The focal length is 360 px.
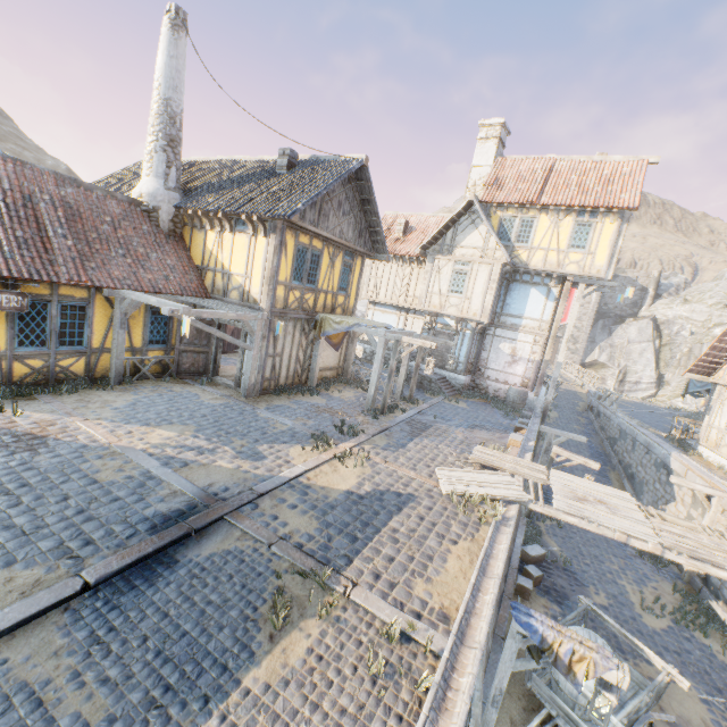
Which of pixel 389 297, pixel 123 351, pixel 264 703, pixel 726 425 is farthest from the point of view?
pixel 389 297

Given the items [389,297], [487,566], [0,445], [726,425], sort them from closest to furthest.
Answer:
[487,566] < [0,445] < [726,425] < [389,297]

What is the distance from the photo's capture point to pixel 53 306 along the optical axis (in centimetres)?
952

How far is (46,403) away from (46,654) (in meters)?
7.36

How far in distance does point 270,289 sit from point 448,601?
986 centimetres

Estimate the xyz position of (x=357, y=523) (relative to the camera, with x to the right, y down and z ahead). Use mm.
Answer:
(-115, 2928, 6668)

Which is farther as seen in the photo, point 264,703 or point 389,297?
point 389,297

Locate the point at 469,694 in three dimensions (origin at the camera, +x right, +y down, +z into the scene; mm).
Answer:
(1150, 3585, 3936)

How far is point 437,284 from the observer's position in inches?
784

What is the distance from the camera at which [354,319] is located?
1430 centimetres

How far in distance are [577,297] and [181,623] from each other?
1917 cm

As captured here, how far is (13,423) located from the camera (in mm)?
7785

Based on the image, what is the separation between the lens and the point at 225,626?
14.0 ft

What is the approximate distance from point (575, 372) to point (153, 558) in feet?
143

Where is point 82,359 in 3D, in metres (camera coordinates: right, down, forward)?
(-8.07, -0.11, 10.44)

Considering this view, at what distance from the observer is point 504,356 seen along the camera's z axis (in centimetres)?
1936

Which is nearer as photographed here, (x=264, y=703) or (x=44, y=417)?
(x=264, y=703)

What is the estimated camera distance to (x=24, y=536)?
4.94 m

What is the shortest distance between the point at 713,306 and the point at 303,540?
5611 cm

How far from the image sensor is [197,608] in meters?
4.43

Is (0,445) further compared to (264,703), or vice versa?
(0,445)

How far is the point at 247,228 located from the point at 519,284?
1370 centimetres

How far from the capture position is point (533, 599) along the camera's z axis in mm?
10250
